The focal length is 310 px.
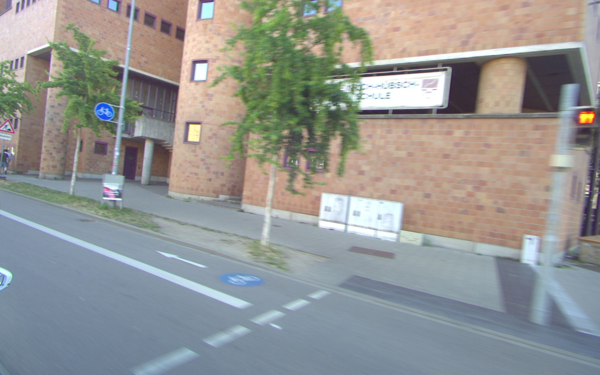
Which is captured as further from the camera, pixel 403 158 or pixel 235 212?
pixel 235 212

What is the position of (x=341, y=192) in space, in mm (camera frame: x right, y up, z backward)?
(1658, 123, -12660)

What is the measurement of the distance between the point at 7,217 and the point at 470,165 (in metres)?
13.7

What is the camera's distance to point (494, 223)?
33.0 feet

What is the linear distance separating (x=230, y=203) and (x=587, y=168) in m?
17.3

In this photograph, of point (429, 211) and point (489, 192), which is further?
point (429, 211)

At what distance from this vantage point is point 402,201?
1147 centimetres

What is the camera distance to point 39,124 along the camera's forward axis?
23.3 metres

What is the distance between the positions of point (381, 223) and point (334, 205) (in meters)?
1.98

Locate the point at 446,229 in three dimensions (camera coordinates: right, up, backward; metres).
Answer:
(5.04, -1.14, -10.74)

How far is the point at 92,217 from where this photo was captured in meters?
9.59

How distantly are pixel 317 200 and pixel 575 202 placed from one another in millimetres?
10136

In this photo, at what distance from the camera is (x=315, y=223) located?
13195mm

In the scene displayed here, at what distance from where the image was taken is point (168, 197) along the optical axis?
18.1 metres

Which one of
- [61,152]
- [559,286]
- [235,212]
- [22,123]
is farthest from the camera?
[22,123]

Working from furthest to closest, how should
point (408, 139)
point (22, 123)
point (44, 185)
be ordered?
point (22, 123), point (44, 185), point (408, 139)

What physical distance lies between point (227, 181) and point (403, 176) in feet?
31.7

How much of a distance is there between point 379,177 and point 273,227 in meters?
4.46

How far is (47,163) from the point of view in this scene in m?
23.4

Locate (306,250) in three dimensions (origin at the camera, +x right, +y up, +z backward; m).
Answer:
(0.14, -1.39, -8.15)

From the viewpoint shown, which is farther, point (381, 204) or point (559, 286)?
point (381, 204)

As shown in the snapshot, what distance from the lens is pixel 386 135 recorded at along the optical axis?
11868 millimetres

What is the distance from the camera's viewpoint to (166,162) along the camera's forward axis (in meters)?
28.8
